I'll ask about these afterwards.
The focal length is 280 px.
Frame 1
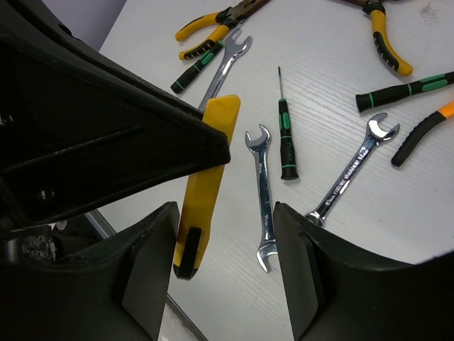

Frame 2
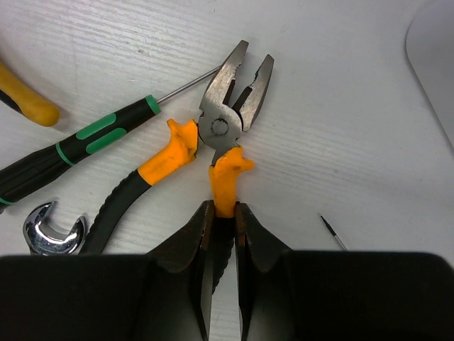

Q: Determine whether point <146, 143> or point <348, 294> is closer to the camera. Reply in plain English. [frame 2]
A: Point <348, 294> is in front.
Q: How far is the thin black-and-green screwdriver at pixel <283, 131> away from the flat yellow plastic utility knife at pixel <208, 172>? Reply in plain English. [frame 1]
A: About 8.6 in, straight-line.
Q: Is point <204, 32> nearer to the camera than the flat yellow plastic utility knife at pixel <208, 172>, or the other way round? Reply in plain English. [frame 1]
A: The flat yellow plastic utility knife at pixel <208, 172>, I think.
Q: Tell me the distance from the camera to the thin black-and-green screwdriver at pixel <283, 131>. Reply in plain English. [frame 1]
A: It's about 12.7 in away.
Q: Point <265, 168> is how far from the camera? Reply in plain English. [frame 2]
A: It's roughly 5.9 in from the lens.
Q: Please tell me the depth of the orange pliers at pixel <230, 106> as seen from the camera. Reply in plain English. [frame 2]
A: 5.6 in from the camera.
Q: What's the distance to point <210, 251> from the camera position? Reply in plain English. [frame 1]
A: The depth is 13.8 in.
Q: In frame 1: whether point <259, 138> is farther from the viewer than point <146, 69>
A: No.
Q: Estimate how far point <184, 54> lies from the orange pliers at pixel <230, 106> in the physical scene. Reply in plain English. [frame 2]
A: Just about 1.3 in.
